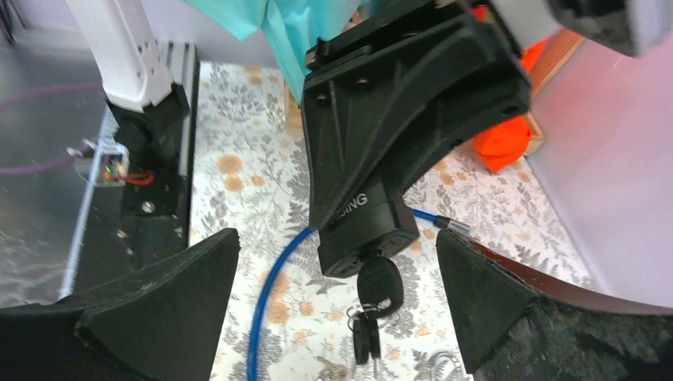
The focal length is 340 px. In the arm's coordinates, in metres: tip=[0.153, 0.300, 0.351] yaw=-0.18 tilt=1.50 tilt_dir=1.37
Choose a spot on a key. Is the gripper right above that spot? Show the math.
Key: pixel (379, 278)
Where the gripper would land: (321, 268)
Gap right in the image: about 0.024 m
Gap up in the image: about -0.011 m
Image right, in the arm's axes = (cos(yaw), sin(yaw)) = (cos(-0.18), sin(-0.18)) = (0.984, -0.179)
Image up, in the arm's axes = (-sin(yaw), cos(yaw)) = (0.179, 0.984)
Move = gap right * image right + gap up * image up = 0.024 * (0.984, -0.179) + (-0.011) * (0.179, 0.984) = (0.022, -0.015) m
Goal = tip + move = (0.153, 0.300) + (0.022, -0.015) = (0.175, 0.285) m
Distance to move = sqrt(0.022^2 + (-0.015)^2) = 0.027 m
Lined up (within 0.02 m)? 0.027 >= 0.02, so no
